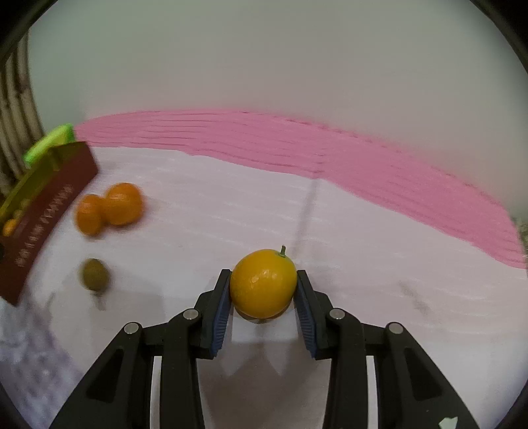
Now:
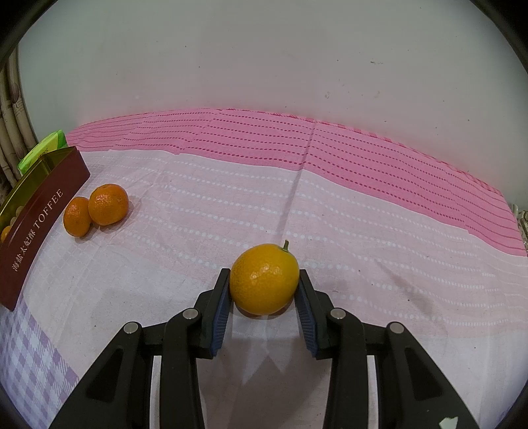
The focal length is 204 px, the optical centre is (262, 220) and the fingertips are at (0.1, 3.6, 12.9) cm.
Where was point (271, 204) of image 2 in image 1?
[286, 210]
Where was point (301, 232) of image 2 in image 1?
[314, 238]
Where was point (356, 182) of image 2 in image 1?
[367, 192]
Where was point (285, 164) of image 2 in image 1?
[300, 171]
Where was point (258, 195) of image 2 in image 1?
[274, 201]
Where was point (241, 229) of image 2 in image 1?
[257, 233]
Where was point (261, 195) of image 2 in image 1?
[276, 201]
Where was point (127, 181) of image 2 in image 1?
[140, 180]
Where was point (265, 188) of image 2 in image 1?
[280, 194]
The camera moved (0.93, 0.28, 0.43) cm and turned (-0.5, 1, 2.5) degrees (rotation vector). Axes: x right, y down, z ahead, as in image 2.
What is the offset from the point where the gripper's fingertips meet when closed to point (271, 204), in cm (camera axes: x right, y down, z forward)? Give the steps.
Match in image 1: (286, 210)
Lens distortion: small
Without the rotation = (286, 210) rotated by (0.5, -1, -2.5) degrees = (282, 207)
Parallax in x = 282 − 271 = 11 px
Pixels from centre = 282 − 262 = 20 px
Depth = (focal length × move right − pixels from centre × move ahead) / parallax = (204 × 0.93 − 20 × 0.43) / 11 = (189.72 − 8.6) / 11 = 181.12 / 11 = 16.5 cm
Right of the camera = (x − centre x) × depth / focal length = (271 − 262) × 16.5 / 204 = 0.7 cm
Down from the camera = (y − centre y) × depth / focal length = (204 − 220) × 16.5 / 204 = -1.3 cm
Offset = (right, down, depth) − fingertips = (0.7, -1.3, 16.5) − (0.1, 3.6, 12.9) = (0.6, -4.9, 3.6) cm
Between the fingers? no
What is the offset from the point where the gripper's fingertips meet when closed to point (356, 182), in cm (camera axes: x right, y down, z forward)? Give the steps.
Match in image 1: (367, 192)
Lens distortion: too large to triangulate
Depth ≈ 19.0 cm
Right of the camera ≈ 9.6 cm
Down from the camera ≈ -3.9 cm
Offset = (right, down, depth) − fingertips = (9.6, -3.9, 19.0) − (0.1, 3.6, 12.9) = (9.5, -7.5, 6.1) cm
Between the fingers? no
